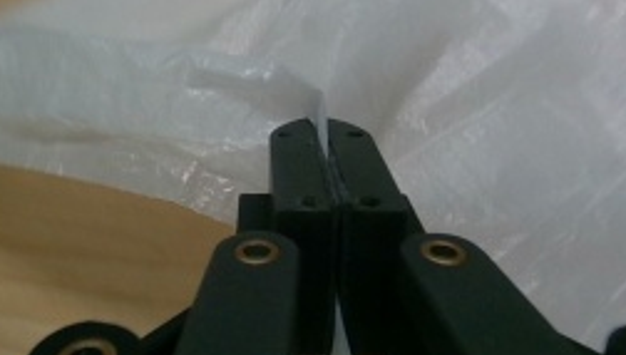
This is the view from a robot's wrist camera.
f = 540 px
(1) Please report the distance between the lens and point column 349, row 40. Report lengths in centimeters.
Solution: 19.2 cm
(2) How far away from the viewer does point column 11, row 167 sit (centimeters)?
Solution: 19.1 cm
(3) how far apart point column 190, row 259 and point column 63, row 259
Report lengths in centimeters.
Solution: 4.2 cm
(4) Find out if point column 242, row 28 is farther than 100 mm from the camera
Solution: yes
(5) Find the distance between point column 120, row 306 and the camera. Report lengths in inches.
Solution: 6.2 in
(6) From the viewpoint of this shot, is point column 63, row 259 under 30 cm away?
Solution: yes
